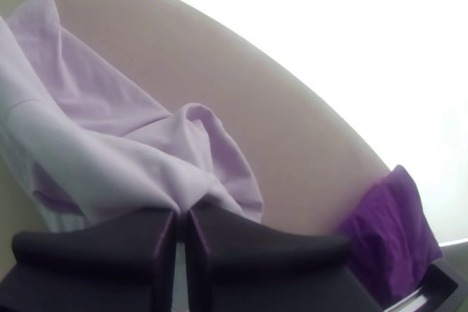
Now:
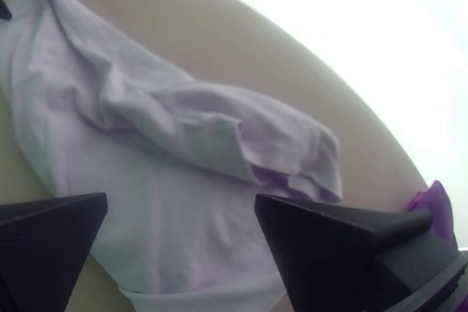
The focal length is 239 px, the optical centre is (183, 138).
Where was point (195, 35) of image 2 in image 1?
[163, 43]
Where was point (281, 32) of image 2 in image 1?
[239, 38]
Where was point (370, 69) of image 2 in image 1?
[327, 69]
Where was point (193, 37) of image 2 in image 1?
[162, 44]
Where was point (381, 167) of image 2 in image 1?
[336, 153]
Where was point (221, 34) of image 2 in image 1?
[186, 41]
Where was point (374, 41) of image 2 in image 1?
[335, 45]
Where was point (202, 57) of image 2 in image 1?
[167, 60]
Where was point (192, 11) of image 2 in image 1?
[163, 23]
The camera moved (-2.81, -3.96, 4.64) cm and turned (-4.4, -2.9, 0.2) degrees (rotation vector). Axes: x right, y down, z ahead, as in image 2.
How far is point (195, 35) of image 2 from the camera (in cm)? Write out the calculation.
Same point in image 1: (163, 43)
Lens distortion: too large to triangulate
Depth by eye ≈ 28.3 cm
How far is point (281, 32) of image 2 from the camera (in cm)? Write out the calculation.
Same point in image 1: (239, 38)
Lens distortion: too large to triangulate
Depth by eye ≈ 28.9 cm
